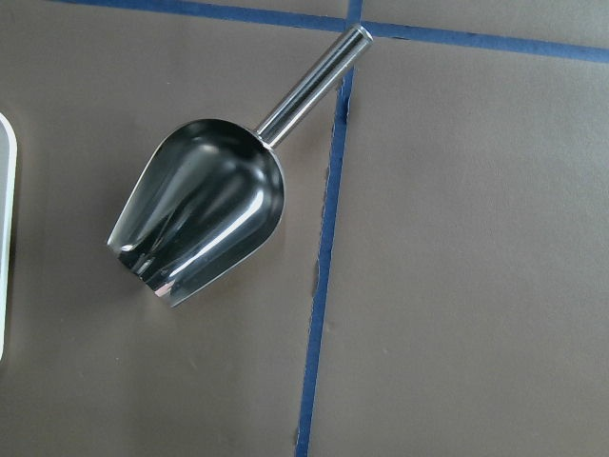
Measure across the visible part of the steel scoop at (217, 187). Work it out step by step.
Real size ≈ 23.5 cm
Edge pixels: (133, 272), (369, 35)
Size in the image = √((369 - 133)² + (272 - 35)²) = 334 px
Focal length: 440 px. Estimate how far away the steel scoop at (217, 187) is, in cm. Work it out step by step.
Distance = focal length · real size / size in the image = 440 · 23.5 / 334 = 31.0 cm
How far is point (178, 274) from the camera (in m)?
0.324
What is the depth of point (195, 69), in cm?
33.3
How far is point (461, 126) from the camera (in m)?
0.333
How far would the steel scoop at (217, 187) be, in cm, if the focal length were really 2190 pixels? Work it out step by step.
Distance = focal length · real size / size in the image = 2190 · 23.5 / 334 = 154.1 cm
